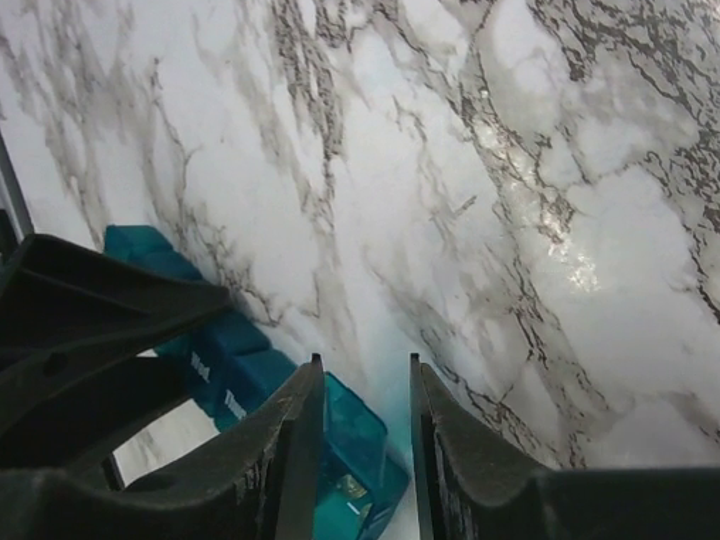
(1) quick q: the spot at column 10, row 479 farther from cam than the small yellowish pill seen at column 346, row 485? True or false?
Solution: false
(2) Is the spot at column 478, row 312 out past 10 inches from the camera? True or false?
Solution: false
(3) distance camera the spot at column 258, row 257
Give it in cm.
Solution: That's 24.3 centimetres.
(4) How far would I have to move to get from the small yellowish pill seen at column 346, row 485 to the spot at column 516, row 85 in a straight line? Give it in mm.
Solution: About 135 millimetres apart.
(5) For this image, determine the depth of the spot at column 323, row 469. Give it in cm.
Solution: About 18.7 centimetres from the camera.
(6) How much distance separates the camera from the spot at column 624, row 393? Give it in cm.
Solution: I'd say 14.0 centimetres.
